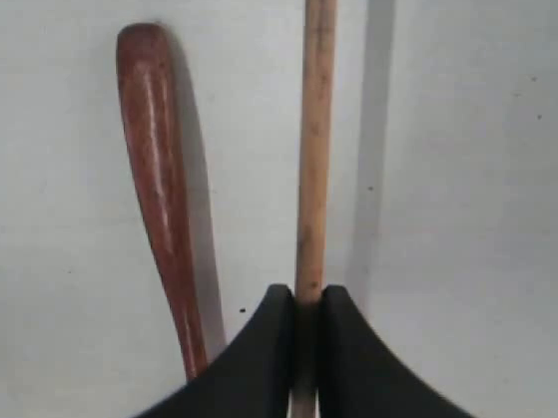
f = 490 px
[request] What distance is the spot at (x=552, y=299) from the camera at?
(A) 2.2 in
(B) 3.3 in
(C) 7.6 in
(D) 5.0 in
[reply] D
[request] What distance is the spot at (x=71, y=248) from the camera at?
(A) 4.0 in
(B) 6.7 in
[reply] B
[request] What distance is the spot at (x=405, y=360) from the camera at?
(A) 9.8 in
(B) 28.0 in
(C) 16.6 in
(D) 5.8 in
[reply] D
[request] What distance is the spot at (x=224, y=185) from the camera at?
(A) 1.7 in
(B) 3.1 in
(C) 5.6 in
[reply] C
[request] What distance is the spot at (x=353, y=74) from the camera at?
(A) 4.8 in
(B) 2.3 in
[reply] A
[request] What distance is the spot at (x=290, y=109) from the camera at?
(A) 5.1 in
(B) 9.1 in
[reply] A
